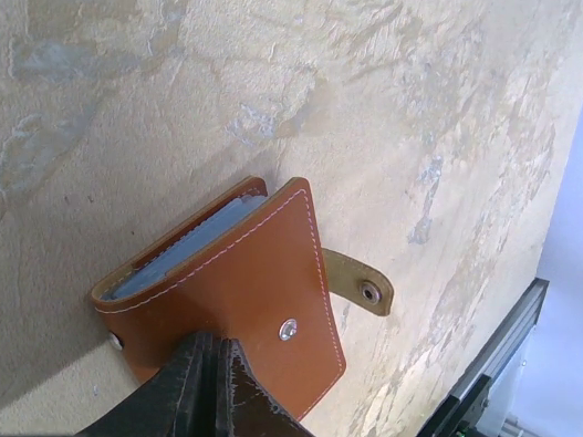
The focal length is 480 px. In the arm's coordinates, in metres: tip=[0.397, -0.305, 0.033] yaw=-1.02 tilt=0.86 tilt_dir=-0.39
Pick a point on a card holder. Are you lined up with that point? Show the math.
Card holder: at (246, 292)
Spot straight below the gripper: (168, 317)
Error right in the image ≈ 0.013 m
Error up in the image ≈ 0.014 m
Image right, in the arm's axes = (cos(yaw), sin(yaw)) = (cos(-1.02), sin(-1.02)) = (0.523, -0.852)
Image up, in the arm's axes = (-sin(yaw), cos(yaw)) = (0.852, 0.523)
Move = error right × image right + error up × image up = 0.013 × (0.523, -0.852) + 0.014 × (0.852, 0.523) = (0.019, -0.004) m
Target = tip + move = (0.397, -0.305) + (0.019, -0.004) = (0.416, -0.309) m
Length of the move = √(0.019² + (-0.004)²) = 0.019 m
Lined up (within 0.02 m)? 0.019 < 0.02, so yes
